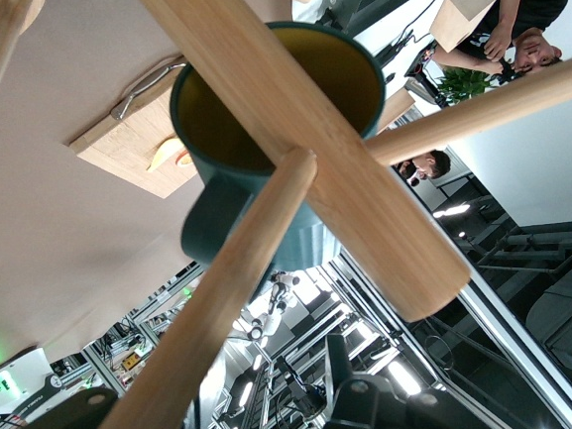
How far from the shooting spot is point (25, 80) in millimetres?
333

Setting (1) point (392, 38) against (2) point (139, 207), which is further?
(1) point (392, 38)

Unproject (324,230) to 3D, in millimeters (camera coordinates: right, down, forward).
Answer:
(16, 6, 155)

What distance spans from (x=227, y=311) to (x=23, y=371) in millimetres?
1271

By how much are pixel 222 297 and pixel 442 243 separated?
6.3 cm

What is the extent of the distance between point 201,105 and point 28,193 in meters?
0.43

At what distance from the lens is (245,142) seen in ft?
0.54

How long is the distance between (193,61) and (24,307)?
869 millimetres

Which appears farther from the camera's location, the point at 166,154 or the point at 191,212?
the point at 166,154

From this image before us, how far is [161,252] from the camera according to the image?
120.8 cm

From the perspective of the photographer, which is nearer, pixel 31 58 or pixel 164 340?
pixel 164 340

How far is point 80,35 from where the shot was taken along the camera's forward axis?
33.2 centimetres

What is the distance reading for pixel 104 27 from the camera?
0.34 meters

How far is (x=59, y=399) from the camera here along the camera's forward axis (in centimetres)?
107.0

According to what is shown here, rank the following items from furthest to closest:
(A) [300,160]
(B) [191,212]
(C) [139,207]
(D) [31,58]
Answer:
(C) [139,207], (D) [31,58], (B) [191,212], (A) [300,160]

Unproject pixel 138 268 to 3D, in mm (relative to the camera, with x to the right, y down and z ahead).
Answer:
(-454, 168, 1190)

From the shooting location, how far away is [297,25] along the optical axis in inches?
5.71

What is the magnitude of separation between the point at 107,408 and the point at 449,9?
1.22 m

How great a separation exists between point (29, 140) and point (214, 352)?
421 millimetres

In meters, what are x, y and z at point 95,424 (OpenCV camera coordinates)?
(-0.050, 0.056, 0.101)

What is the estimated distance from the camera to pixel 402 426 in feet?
0.34

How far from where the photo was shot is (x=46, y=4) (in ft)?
0.95

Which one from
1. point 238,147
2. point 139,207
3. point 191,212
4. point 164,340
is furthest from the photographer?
point 139,207
